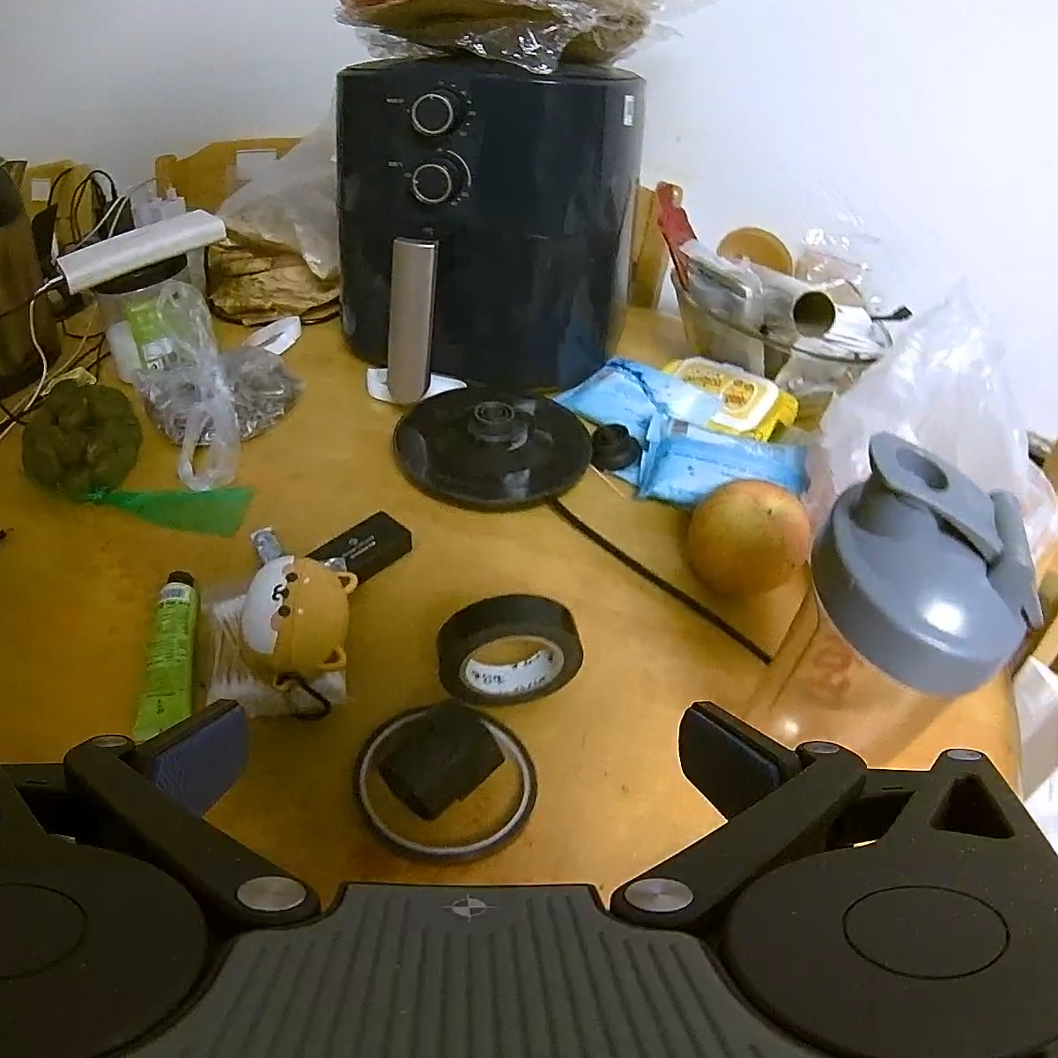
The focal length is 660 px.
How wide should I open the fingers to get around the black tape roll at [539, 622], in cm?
My estimate is 6.8 centimetres.

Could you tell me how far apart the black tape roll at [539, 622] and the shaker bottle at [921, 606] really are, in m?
Roughly 0.171 metres in a straight line.

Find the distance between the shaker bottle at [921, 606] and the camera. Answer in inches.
Its depth is about 6.9 inches.

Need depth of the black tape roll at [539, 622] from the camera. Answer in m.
Roughly 0.303 metres.

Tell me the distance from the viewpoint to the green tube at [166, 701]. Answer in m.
Roughly 0.326 metres from the viewpoint.

